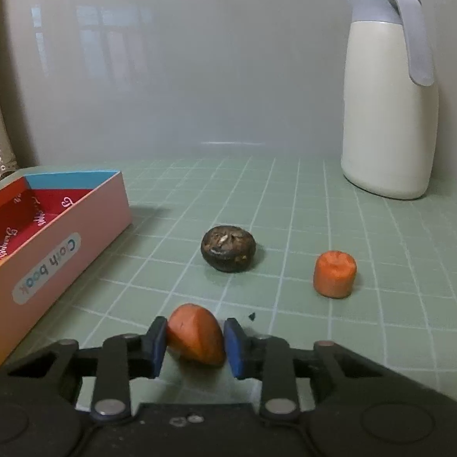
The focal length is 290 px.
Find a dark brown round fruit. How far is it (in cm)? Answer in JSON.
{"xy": [227, 248], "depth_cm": 20.9}
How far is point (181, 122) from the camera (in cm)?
47.2
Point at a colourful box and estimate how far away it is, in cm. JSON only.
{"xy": [77, 224], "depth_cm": 22.0}
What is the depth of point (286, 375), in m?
0.070
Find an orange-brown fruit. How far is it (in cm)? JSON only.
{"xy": [193, 330], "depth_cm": 12.9}
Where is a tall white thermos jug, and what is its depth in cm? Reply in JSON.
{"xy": [389, 87], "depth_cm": 21.4}
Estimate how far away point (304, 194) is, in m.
0.314
